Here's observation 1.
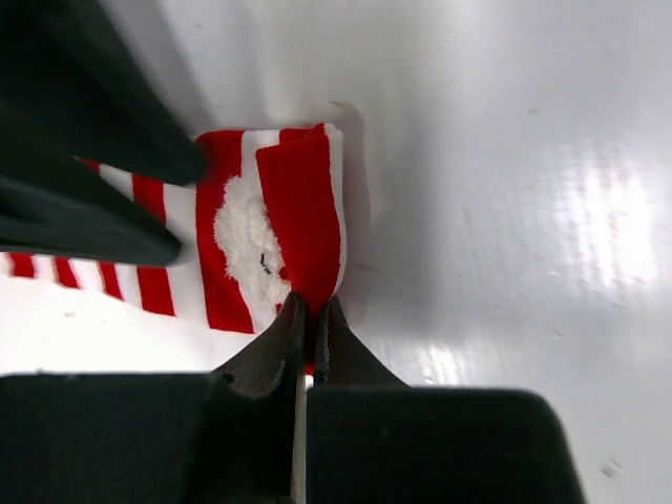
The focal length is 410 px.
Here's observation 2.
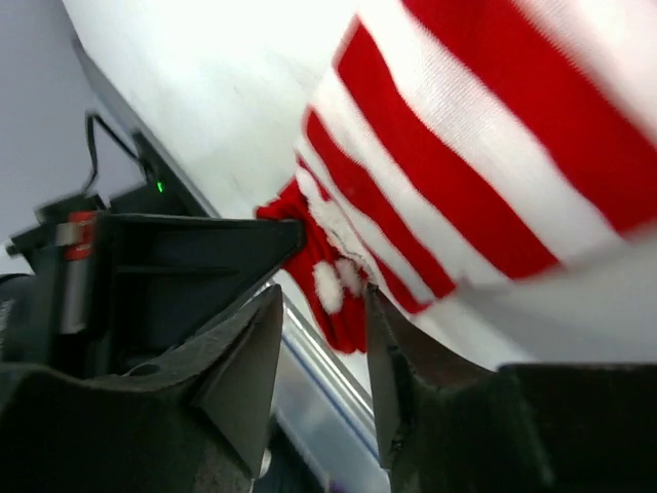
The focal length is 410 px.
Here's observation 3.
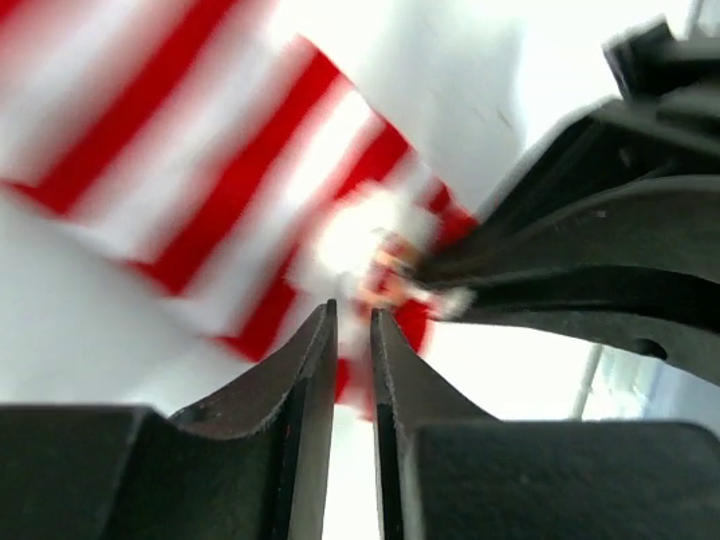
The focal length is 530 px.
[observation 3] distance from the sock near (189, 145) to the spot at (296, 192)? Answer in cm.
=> 3.3 centimeters
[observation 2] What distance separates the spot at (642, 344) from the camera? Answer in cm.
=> 9.1 centimeters
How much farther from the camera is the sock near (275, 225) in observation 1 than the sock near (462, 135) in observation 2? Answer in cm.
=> 4.3 centimeters
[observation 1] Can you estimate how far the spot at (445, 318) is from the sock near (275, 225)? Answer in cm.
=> 7.0 centimeters
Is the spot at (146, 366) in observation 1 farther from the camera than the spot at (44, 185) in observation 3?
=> yep
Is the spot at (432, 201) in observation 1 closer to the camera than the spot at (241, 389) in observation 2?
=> nope
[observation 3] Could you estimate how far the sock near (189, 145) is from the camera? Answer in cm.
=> 13.9 centimeters
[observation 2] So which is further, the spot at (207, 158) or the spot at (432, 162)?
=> the spot at (207, 158)
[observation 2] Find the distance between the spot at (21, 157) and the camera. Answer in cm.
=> 60.2 centimeters
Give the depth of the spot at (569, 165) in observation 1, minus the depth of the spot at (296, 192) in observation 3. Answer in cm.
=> -3.1 centimeters
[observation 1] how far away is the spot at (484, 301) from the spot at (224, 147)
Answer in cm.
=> 11.1 centimeters
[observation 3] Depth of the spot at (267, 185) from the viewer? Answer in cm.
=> 15.2 centimeters
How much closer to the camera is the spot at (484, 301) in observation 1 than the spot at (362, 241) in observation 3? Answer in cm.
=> 2.7 centimeters
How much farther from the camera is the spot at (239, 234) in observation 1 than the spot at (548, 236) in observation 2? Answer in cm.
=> 6.7 centimeters
